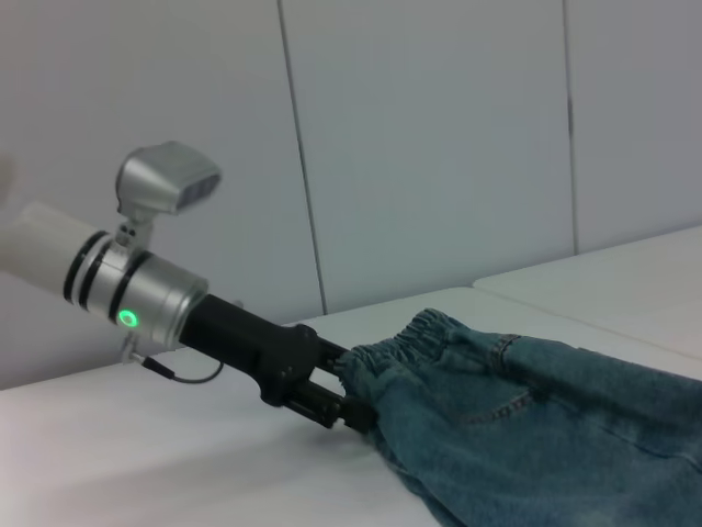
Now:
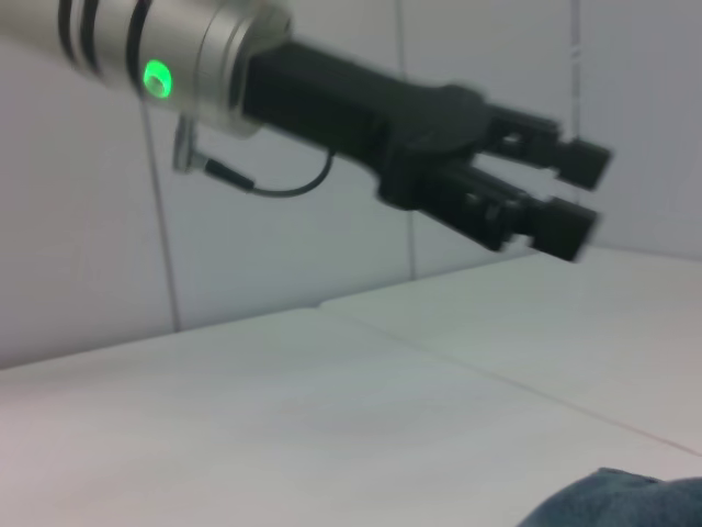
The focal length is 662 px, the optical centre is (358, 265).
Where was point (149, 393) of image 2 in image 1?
hidden
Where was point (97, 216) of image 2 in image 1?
[243, 196]
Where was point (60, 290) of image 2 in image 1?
[211, 273]
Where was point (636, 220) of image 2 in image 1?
out of view
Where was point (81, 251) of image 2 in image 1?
[229, 233]
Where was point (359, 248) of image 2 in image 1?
[513, 221]
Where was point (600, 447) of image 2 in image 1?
out of view
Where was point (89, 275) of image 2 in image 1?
[237, 256]
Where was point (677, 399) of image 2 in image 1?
out of view
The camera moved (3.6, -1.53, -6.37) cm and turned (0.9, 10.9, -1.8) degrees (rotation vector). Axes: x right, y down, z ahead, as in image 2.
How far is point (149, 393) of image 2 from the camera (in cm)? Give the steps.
Match in image 1: hidden, so can't triangulate
Depth: about 65.8 cm
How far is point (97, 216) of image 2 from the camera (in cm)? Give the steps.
Match in image 1: (243, 196)
Lens distortion: small
Corrected for the turn = (243, 196) rotated by (-0.9, -10.9, 1.8) degrees = (110, 197)
Shift in y = 197 - 216 = -19 px
Pixels from centre = 197 - 265 = -68 px
Depth = (focal length * move down - pixels from centre * move ahead) / shift = (662 * (-1.53) - (-68) * (-6.37)) / (-19) = (-1012.86 - 433.16) / (-19) = -1446.02 / (-19) = 76.1 cm
